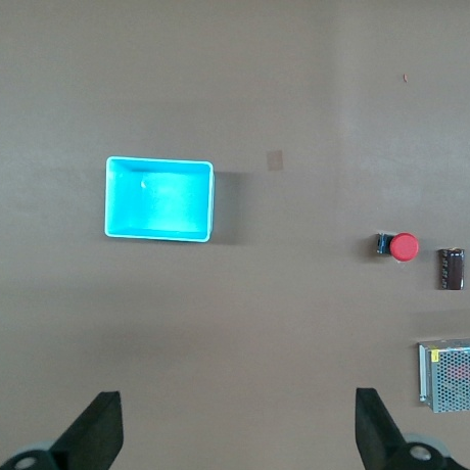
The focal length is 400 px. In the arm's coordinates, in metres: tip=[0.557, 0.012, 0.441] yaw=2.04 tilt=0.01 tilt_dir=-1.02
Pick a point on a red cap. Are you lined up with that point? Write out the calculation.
Red cap: at (404, 245)
Going straight down, the gripper lands at: (263, 264)
Gap right in the image ~ 0.191 m
Gap up in the image ~ 0.031 m
Image right, in the arm's axes = (cos(yaw), sin(yaw)) = (cos(2.04), sin(2.04)) = (-0.452, 0.892)
Image up, in the arm's axes = (-sin(yaw), cos(yaw)) = (-0.892, -0.452)
Move = gap right * image right + gap up * image up = 0.191 * (-0.452, 0.892) + 0.031 * (-0.892, -0.452) = (-0.114, 0.156) m
Goal = tip + move = (0.557, 0.012) + (-0.114, 0.156) = (0.443, 0.168) m
Distance to move = sqrt((-0.114)**2 + 0.156**2) = 0.193 m
Lined up (within 0.02 m)? 0.193 >= 0.02, so no
